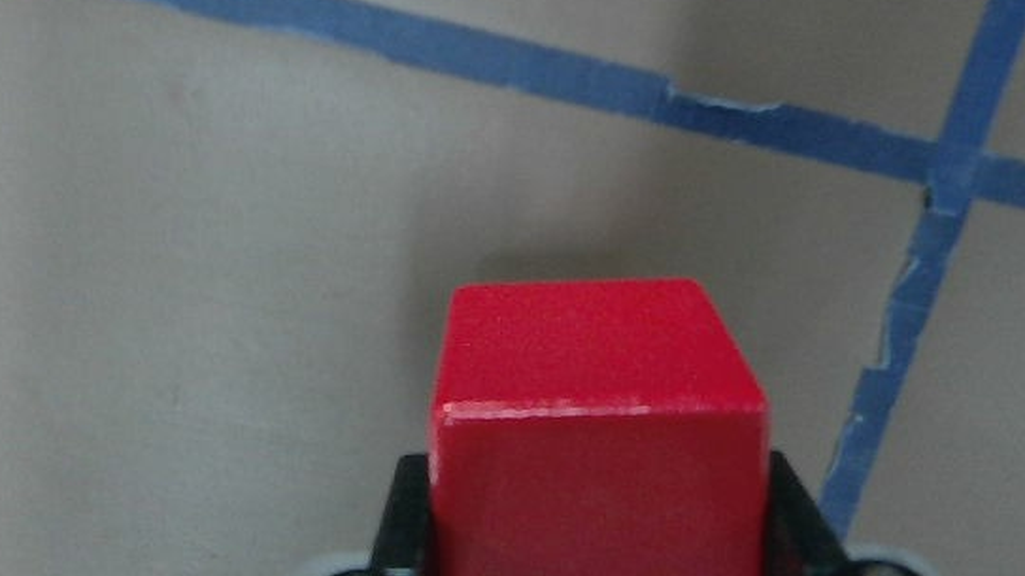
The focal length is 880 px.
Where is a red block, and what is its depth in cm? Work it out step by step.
Position in the image: (601, 408)
Opposite edges: (431, 457), (767, 457)
Apparent size = 767 − 431 = 336 px
Physical size ≈ 5.0 cm
Distance = focal length × physical size / apparent size = 880 × 5.0 / 336 = 13.1 cm
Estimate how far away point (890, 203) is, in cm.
18.4
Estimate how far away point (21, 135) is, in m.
0.18
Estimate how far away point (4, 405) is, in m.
0.19
